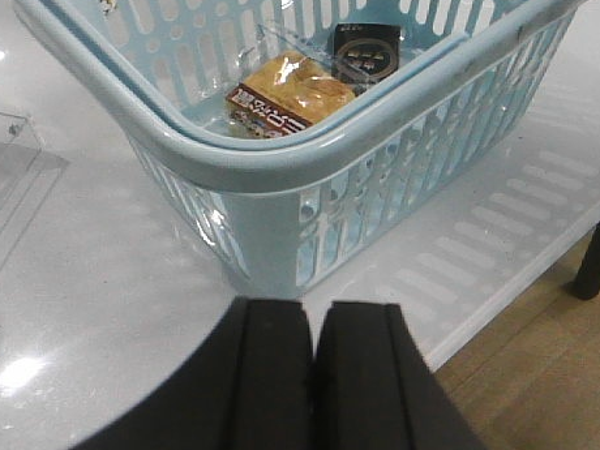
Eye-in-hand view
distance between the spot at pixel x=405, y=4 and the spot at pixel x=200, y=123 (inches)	8
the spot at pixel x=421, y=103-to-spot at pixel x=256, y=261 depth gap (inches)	3
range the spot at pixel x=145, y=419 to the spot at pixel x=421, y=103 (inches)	9
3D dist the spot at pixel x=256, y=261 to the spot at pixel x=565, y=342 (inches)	39
